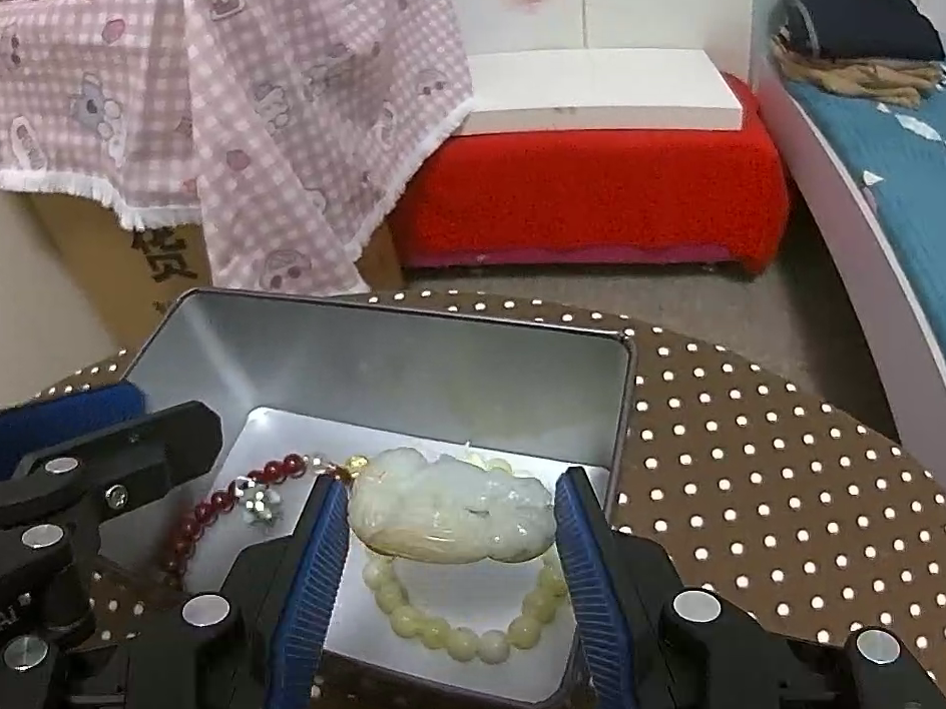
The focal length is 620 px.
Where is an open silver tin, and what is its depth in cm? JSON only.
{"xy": [376, 360], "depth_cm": 18.8}
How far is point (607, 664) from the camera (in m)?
0.07
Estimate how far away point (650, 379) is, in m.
0.22
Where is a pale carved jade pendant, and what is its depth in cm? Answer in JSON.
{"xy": [445, 505], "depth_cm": 11.8}
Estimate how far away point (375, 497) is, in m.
0.12
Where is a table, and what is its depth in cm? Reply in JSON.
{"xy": [807, 508], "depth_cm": 17.6}
